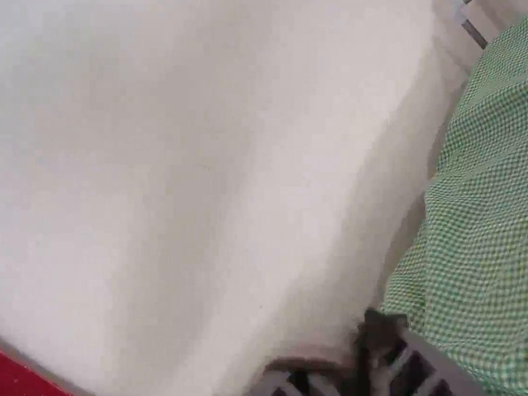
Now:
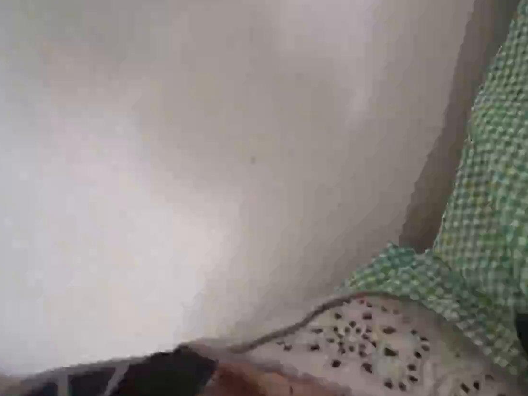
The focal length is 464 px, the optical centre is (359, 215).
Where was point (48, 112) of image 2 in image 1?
[174, 257]
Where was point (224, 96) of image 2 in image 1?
[258, 262]
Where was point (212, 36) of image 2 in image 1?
[257, 232]
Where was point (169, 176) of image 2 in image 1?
[224, 298]
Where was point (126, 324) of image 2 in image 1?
[185, 375]
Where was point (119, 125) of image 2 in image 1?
[205, 269]
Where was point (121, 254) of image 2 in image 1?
[192, 335]
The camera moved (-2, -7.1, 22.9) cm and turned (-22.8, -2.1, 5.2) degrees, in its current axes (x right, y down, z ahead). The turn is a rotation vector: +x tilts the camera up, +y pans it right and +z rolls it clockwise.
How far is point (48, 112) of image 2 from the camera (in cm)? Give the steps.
In image 1: (174, 257)
Lens distortion: too large to triangulate
Depth by eye: about 20.5 cm
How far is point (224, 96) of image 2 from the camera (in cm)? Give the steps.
In image 1: (258, 262)
Lens distortion: small
With the camera's turn undone = (258, 262) rotated by (22.8, 2.1, -5.2) degrees = (269, 82)
Shift in x = 269 - 224 = 45 px
Pixels from centre = 269 - 359 = -90 px
Depth = (focal length * move right - pixels from centre * move ahead) / shift = (464 * (-2) - (-90) * 22.9) / 45 = (-928 - (-2061)) / 45 = 1133 / 45 = 25.2 cm
